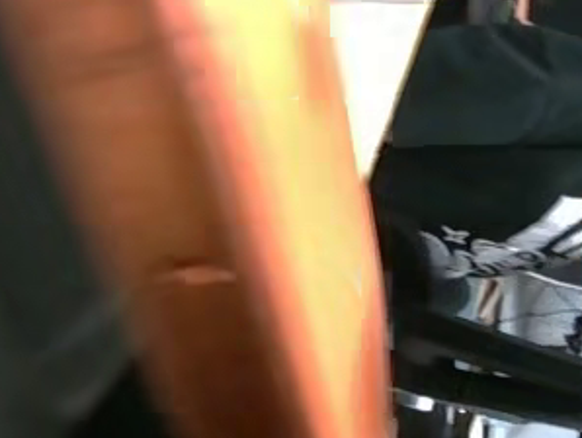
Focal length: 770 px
Where along the depth axis is the person near (557, 118), counting from the camera, in mm? A rough figure will do. Leave out the unit. Answer: 875
What's the spatial distance between the spot at pixel (92, 53) and the person near (557, 118), in mm? A rough figure will do. Leave out the unit. Answer: 889
Which sits closer to the camera, the spot at pixel (92, 53) or the spot at pixel (528, 149), in this frame? Answer: spot at pixel (92, 53)
